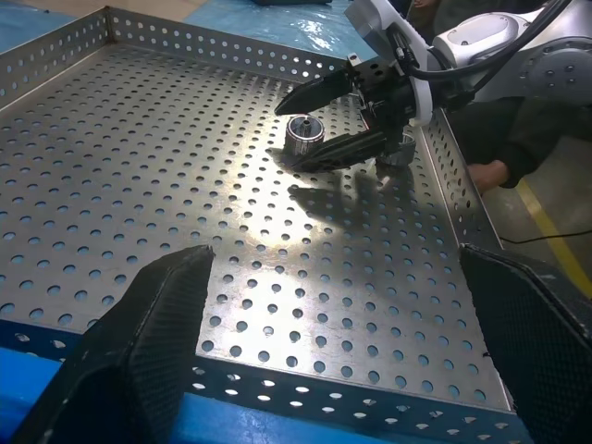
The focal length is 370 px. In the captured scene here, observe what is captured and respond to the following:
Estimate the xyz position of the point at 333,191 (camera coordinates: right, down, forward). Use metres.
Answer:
(0.031, -0.029, 0.306)

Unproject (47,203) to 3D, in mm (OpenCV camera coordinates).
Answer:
(-171, -16, 245)

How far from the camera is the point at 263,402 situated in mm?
166

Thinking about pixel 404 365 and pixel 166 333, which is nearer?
pixel 166 333

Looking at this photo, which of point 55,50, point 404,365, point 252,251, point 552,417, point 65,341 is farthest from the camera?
point 55,50

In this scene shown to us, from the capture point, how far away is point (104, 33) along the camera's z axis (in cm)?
44.2

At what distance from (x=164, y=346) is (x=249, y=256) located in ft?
0.556

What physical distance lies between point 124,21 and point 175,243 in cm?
36.2

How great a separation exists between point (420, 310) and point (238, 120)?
0.251 metres

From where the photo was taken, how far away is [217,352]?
7.43 inches

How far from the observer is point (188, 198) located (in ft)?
0.886

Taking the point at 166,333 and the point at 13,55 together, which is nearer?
the point at 166,333

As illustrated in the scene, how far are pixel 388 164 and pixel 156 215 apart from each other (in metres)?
0.218

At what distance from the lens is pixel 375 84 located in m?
0.285

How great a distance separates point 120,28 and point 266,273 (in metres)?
0.407

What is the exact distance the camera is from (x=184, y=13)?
0.579 m

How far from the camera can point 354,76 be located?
1.001 ft

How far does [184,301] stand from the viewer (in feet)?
0.269

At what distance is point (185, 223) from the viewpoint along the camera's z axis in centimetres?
25.1

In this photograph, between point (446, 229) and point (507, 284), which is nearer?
point (507, 284)

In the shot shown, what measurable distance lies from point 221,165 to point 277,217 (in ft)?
0.250

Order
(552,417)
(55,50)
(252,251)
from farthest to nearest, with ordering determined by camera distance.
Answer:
(55,50) > (252,251) > (552,417)

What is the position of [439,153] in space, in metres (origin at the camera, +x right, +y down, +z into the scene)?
(0.142, -0.073, 0.356)
